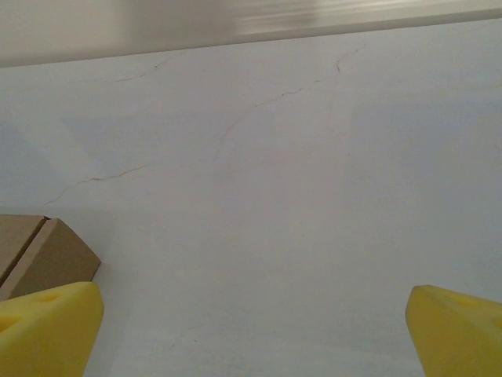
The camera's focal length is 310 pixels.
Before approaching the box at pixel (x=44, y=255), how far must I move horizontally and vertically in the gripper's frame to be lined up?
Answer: left by 0.113m and down by 0.034m
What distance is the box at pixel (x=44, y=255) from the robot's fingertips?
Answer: ~0.133m
